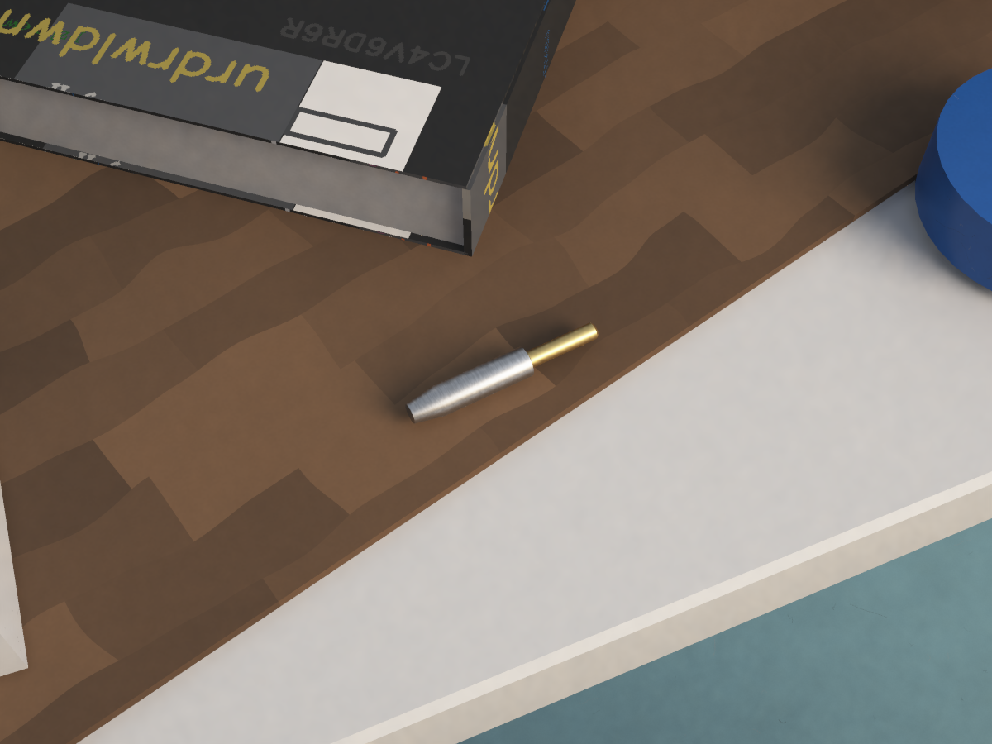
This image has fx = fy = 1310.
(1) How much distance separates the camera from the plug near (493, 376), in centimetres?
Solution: 28.8
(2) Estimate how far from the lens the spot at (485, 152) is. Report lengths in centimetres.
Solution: 30.1
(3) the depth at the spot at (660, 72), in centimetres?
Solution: 34.9
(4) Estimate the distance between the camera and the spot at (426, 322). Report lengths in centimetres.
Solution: 30.5
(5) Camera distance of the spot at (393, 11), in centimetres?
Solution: 32.5
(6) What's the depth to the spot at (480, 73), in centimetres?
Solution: 31.4
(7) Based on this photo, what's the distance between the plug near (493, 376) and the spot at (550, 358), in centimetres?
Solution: 1.5
